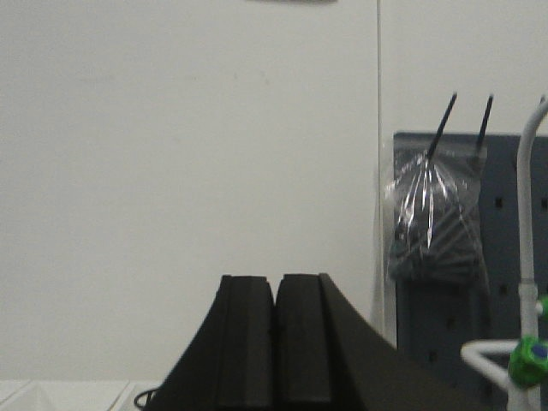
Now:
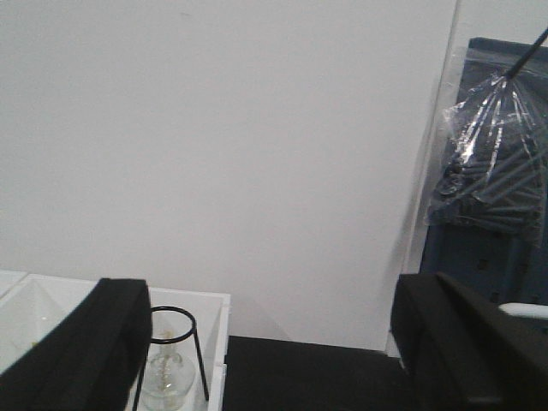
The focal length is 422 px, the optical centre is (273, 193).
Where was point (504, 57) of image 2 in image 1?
[422, 143]
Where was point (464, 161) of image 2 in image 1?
[408, 224]
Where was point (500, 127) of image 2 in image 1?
[430, 194]
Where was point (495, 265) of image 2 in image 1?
[461, 319]
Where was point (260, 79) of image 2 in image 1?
[234, 179]
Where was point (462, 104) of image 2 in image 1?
[398, 181]
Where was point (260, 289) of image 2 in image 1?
hidden
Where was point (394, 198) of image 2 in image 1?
[360, 268]
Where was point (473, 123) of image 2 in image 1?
[409, 194]
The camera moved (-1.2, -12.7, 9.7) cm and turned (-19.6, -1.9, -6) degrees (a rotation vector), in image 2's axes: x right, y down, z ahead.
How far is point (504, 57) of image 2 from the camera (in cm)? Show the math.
Match in image 1: (422, 143)
Lens distortion: small
Corrected for the turn = (422, 143) rotated by (19.6, 1.9, 6) degrees = (467, 2)
Disparity in y = 2 - 57 = -55 px
Pixels from centre = 2 - 193 = -191 px
Depth = (focal length * move down - pixels from centre * move ahead) / disparity = (422 * (-12.7) - (-191) * 9.7) / (-55) = (-5359.4 - (-1852.7)) / (-55) = -3506.7 / (-55) = 63.8 cm
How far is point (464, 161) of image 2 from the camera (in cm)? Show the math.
Match in image 1: (408, 224)
Lens distortion: small
Corrected for the turn = (408, 224) rotated by (19.6, 1.9, 6) degrees = (431, 92)
Disparity in y = 92 - 161 = -69 px
Pixels from centre = 92 - 193 = -101 px
Depth = (focal length * move down - pixels from centre * move ahead) / disparity = (422 * (-12.7) - (-101) * 9.7) / (-69) = (-5359.4 - (-979.7)) / (-69) = -4379.7 / (-69) = 63.5 cm
